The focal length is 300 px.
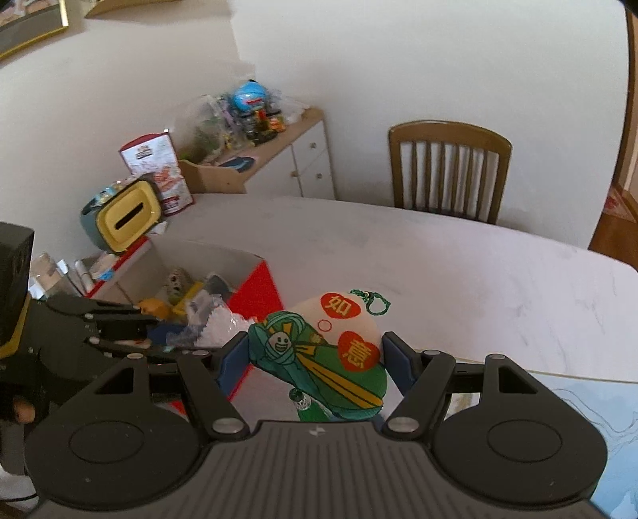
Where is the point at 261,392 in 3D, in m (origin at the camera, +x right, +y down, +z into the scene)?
(-0.069, 0.158, 0.349)

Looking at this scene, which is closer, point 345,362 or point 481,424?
point 481,424

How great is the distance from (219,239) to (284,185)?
41.0cm

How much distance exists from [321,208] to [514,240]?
39.6 centimetres

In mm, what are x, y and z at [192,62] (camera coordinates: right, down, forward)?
(-460, -757, 849)

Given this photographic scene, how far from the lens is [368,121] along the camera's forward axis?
108.7 cm

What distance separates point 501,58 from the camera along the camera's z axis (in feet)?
2.255

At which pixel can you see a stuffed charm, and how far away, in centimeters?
(319, 351), 12.6 centimeters

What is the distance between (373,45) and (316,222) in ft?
2.592

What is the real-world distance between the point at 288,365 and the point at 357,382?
0.102ft

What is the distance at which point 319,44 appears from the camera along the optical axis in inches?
36.27

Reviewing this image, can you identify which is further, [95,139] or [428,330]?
[95,139]

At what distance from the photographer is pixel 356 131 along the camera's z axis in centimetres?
113.6

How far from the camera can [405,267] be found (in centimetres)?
46.3

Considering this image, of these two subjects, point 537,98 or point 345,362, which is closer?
point 345,362

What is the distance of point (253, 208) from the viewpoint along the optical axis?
2.246 ft

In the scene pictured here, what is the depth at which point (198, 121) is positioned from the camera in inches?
34.32

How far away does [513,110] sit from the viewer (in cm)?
79.6
